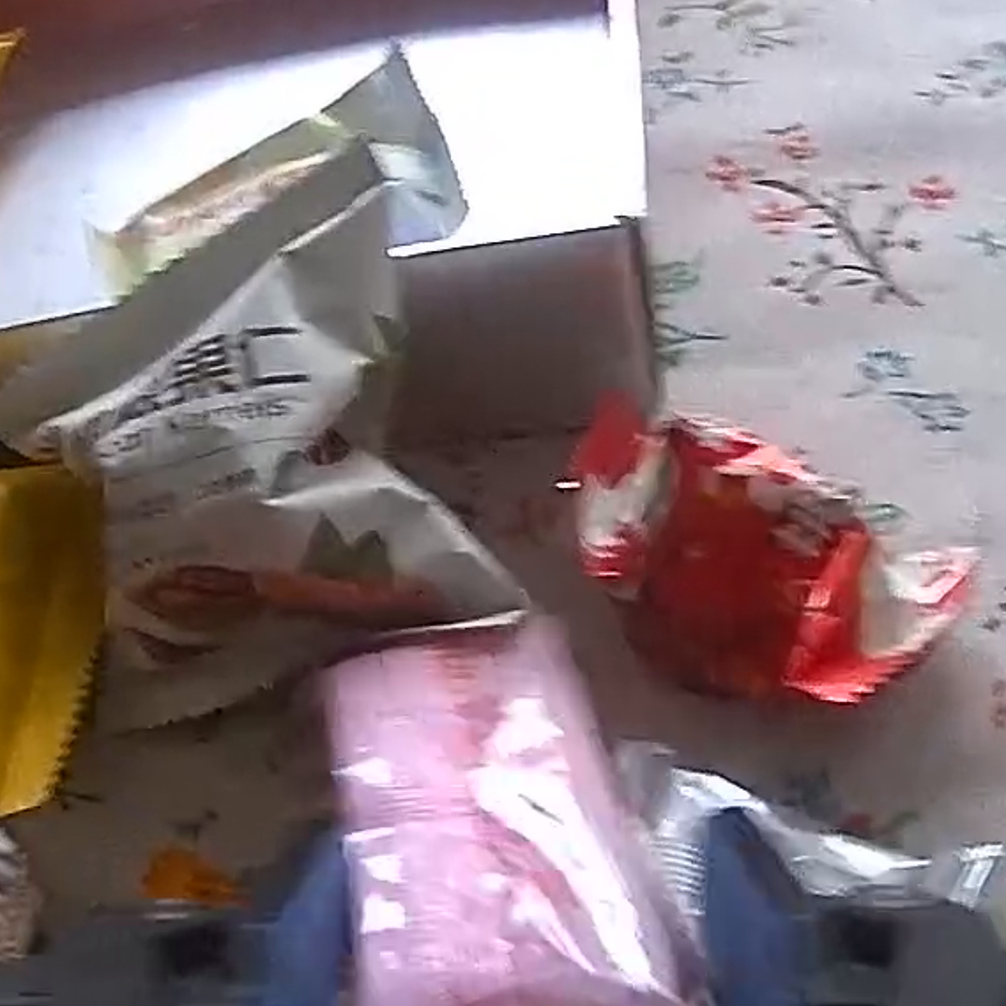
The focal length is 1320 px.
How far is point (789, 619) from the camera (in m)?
0.180
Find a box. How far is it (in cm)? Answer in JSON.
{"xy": [205, 7], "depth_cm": 36.1}
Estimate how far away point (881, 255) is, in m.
0.256
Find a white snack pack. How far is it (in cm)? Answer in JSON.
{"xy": [227, 400], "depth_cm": 17.7}
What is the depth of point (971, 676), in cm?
19.6
